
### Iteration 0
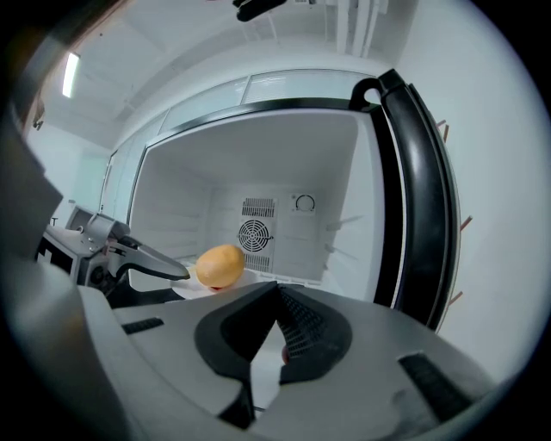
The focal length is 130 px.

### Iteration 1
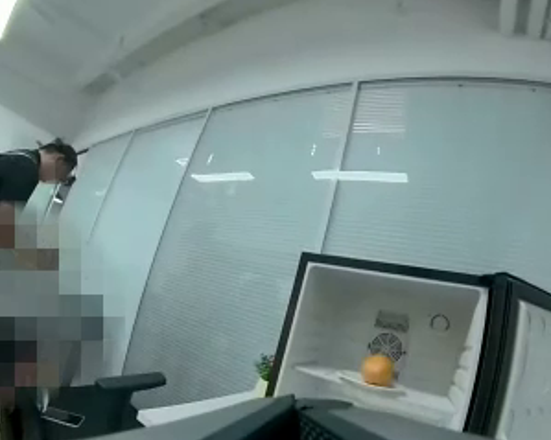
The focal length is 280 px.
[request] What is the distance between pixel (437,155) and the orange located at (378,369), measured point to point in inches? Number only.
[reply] 37.3
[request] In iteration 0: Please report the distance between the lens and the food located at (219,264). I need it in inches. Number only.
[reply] 6.3
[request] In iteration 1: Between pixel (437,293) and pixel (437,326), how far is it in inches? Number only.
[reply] 5.4
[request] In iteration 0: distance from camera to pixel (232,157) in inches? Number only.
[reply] 8.1
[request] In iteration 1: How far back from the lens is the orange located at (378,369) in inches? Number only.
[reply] 18.5
